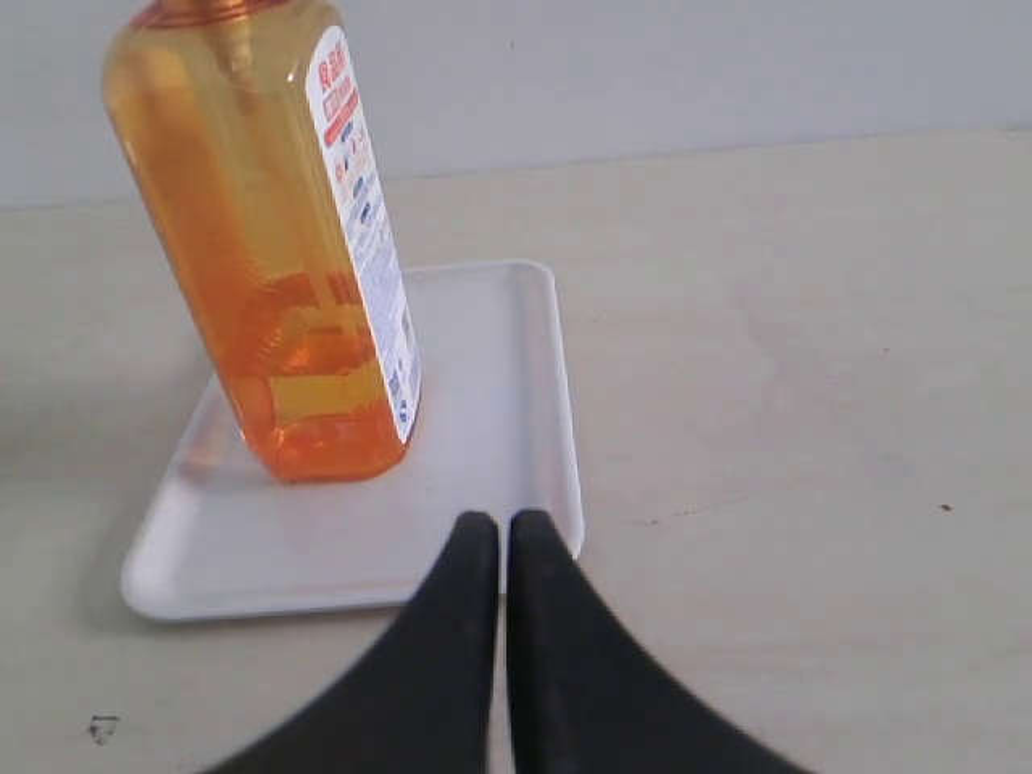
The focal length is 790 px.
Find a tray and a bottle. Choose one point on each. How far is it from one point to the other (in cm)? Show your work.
Tray: at (234, 544), depth ≈ 35.5 cm
Bottle: at (231, 95), depth ≈ 27.5 cm
Difference across the image ≈ 17.6 cm
Depth difference = 35.5 - 27.5 = 8.0 cm
Total distance = √(difference across the image² + depth difference²) = √(17.6² + 8.0²) = 19.3 cm
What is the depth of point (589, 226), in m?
0.564
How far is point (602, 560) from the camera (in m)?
0.328
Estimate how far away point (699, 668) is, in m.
0.286
